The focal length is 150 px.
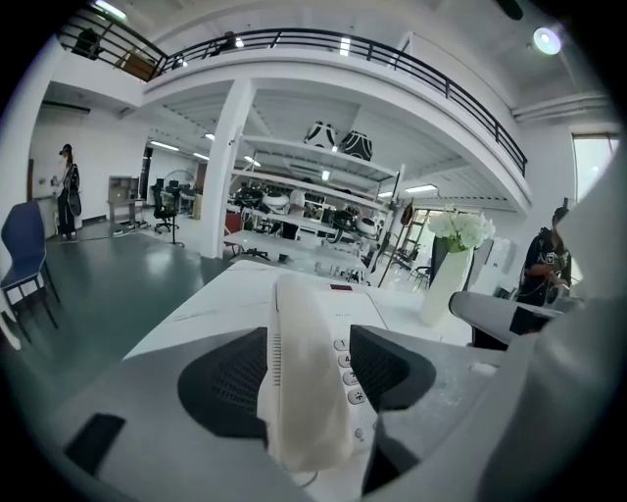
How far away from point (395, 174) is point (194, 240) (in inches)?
157.15

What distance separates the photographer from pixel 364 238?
161.4cm

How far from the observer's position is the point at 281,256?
2737 millimetres

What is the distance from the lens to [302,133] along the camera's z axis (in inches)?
113.16

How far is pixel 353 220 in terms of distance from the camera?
1.75 meters

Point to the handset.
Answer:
[304,392]

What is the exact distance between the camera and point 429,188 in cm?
265.6

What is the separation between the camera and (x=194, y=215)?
14.643 feet

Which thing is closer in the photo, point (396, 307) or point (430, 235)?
point (396, 307)

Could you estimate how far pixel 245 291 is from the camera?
280 mm

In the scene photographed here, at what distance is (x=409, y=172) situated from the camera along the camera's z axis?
2982 mm

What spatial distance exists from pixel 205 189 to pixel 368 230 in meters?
2.01

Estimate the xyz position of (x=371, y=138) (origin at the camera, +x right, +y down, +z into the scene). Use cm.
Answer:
(112.7, -211.1, 225.2)

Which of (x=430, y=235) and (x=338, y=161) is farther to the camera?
(x=430, y=235)

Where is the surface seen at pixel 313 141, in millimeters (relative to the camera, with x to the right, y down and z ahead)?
(17, -1244, 1445)

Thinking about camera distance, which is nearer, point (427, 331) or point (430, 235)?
point (427, 331)

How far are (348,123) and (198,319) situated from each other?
312.8 cm

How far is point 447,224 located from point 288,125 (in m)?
3.67
